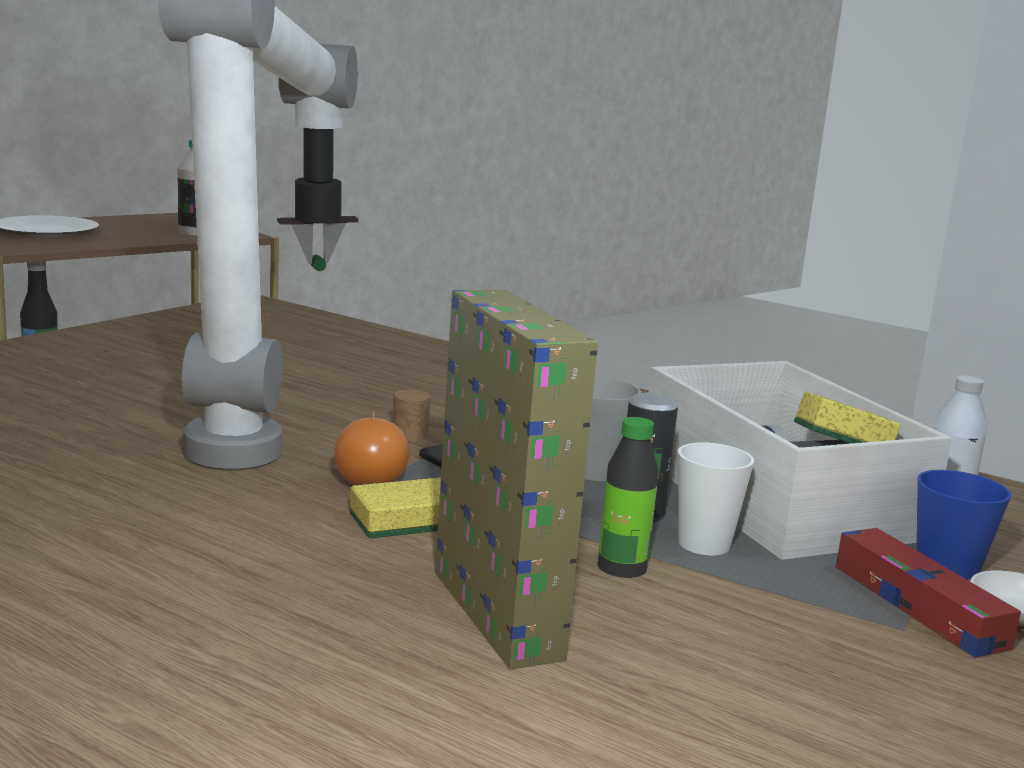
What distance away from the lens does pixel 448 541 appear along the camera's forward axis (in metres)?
1.068

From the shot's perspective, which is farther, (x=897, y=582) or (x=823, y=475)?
(x=823, y=475)

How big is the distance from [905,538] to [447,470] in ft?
1.743

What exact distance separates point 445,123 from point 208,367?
10.477ft

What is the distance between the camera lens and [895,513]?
1240mm

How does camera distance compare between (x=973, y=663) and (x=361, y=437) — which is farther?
(x=361, y=437)

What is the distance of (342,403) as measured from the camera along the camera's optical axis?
1583mm

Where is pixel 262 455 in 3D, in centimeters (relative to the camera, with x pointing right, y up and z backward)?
(-28.6, -8.2, -132.9)

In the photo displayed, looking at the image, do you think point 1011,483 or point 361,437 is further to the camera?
point 1011,483

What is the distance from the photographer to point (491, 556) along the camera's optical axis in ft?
3.192

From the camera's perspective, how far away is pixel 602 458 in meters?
1.360

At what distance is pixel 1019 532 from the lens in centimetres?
131.8

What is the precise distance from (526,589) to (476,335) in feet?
0.709

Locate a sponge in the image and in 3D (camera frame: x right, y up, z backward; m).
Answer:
(843,421), at (0.355, -0.040, -1.240)

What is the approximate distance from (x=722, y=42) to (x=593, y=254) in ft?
3.904

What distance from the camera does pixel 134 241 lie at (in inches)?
81.38

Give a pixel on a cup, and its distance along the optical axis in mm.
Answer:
(710, 495), 1166 mm

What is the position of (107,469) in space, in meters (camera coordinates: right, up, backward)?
(-0.452, -0.096, -1.295)

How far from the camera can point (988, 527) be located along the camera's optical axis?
1160mm
